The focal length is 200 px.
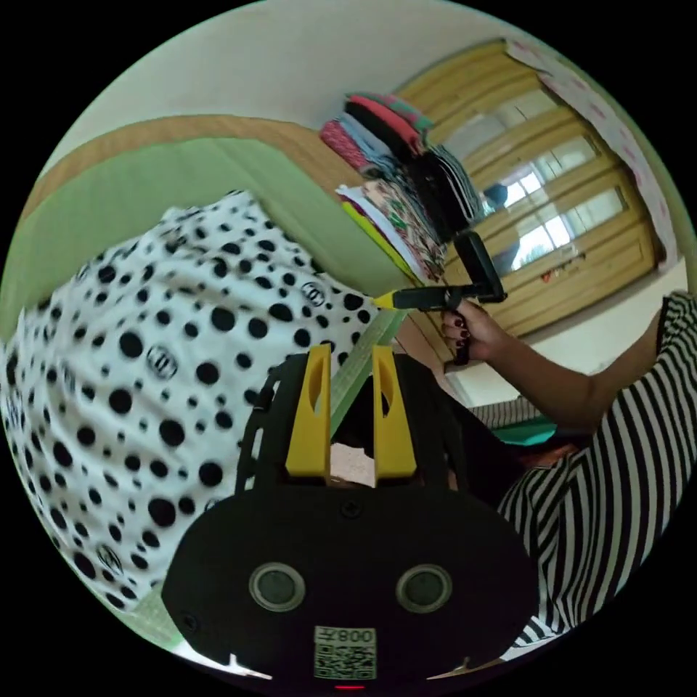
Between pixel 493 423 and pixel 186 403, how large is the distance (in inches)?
36.25

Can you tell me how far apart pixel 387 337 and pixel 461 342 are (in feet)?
0.45

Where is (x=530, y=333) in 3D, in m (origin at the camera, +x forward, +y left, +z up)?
(1.151, -1.312, 0.160)

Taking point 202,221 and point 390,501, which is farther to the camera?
point 202,221

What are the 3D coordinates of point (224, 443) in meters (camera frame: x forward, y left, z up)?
(0.167, 0.125, -0.086)

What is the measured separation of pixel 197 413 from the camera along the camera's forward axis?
160 millimetres

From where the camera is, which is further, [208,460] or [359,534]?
[208,460]

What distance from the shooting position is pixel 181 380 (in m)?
0.16

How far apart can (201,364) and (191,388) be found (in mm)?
27

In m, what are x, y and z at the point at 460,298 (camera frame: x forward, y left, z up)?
(0.256, -0.153, 0.080)

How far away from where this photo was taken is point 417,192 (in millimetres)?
708

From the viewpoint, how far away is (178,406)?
0.15 m

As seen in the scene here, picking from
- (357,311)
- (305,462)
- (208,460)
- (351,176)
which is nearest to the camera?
(305,462)

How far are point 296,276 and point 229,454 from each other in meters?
0.24

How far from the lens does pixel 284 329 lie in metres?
0.25

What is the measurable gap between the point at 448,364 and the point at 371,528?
1817mm

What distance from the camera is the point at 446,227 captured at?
775mm

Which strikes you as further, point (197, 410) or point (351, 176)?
point (351, 176)

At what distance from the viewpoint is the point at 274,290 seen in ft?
0.81

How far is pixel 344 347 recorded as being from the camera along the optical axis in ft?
1.02

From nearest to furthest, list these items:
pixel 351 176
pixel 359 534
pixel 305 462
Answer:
1. pixel 359 534
2. pixel 305 462
3. pixel 351 176

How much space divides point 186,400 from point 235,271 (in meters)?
0.16

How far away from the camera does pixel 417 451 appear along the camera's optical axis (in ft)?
0.22
